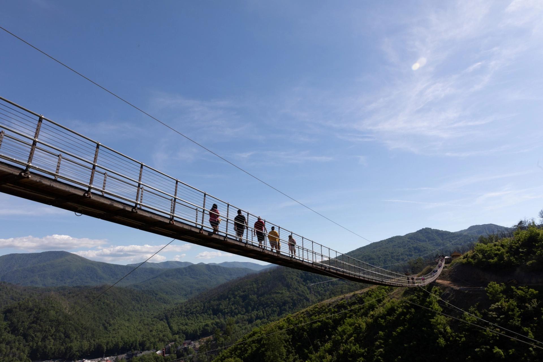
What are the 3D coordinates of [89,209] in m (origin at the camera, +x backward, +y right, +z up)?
(-9.12, -5.52, -0.86)

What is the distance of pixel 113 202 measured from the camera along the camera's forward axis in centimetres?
871

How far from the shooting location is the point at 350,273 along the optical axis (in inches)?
732

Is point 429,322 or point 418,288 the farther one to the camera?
point 418,288

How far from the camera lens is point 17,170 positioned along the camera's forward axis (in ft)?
22.3

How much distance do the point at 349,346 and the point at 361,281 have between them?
1081cm

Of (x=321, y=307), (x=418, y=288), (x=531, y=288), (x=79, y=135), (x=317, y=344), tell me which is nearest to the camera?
(x=79, y=135)

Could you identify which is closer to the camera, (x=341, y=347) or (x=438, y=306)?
(x=438, y=306)

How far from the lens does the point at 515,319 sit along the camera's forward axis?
1778cm

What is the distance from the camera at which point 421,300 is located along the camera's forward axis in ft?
82.5

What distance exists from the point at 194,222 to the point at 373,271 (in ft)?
47.6

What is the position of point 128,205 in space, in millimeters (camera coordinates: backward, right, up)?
(-9117, -4321, -749)

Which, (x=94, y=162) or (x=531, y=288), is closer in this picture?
(x=94, y=162)

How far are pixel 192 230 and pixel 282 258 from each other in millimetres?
5742

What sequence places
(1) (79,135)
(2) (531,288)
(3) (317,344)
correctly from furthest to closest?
(3) (317,344), (2) (531,288), (1) (79,135)

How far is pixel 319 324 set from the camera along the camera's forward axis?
37875mm

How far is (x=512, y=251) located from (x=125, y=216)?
2842cm

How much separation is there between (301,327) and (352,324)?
37.7 feet

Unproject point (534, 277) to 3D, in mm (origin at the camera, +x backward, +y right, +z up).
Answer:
(-20484, 17866, -6571)

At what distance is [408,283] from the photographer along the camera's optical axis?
86.9 ft

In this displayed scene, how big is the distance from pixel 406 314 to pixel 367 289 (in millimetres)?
22113

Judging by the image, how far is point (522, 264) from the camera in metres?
22.2

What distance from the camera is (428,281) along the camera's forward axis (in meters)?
26.6
